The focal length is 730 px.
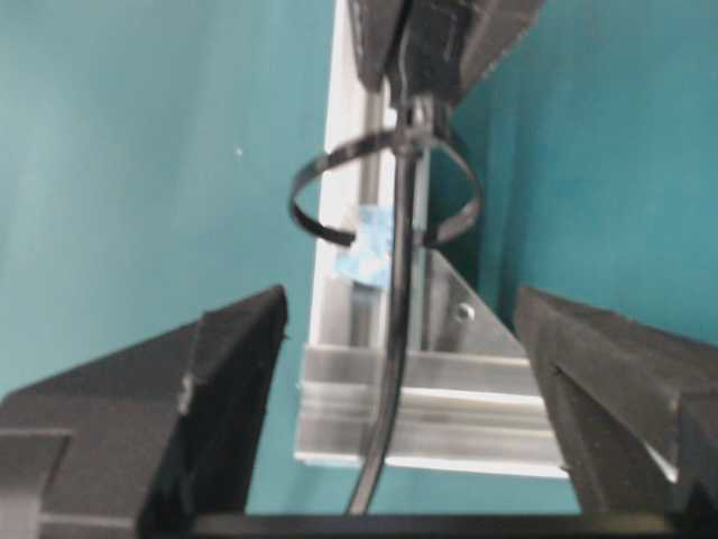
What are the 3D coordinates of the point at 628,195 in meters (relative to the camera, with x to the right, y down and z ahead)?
(0.089, -0.027, 0.236)

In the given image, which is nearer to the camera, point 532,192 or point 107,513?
point 107,513

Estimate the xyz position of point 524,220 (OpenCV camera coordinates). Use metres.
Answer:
(0.054, -0.019, 0.233)

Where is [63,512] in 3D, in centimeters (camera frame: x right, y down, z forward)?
(-2.6, 2.0, 6.4)

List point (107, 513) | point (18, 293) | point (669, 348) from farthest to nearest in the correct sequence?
point (18, 293) → point (669, 348) → point (107, 513)

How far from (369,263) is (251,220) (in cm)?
5.6

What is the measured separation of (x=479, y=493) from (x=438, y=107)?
12.8cm

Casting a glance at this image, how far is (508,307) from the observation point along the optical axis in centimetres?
22.6

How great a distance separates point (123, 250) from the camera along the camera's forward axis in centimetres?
22.8

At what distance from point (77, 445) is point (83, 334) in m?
0.158

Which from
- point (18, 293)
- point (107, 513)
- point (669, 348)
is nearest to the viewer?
point (107, 513)

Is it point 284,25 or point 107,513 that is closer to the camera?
point 107,513

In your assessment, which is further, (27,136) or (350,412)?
(27,136)

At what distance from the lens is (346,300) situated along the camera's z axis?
7.81 inches

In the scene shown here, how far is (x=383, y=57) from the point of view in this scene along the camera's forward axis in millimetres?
179

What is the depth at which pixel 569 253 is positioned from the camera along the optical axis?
9.08 inches

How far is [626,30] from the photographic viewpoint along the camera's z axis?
25.1 cm

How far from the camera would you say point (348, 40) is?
0.731 ft

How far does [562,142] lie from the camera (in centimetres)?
24.0

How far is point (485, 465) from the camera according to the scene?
18.6 cm

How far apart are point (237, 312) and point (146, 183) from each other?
0.419ft

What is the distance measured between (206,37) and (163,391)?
192 millimetres

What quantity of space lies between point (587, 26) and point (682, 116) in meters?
0.045
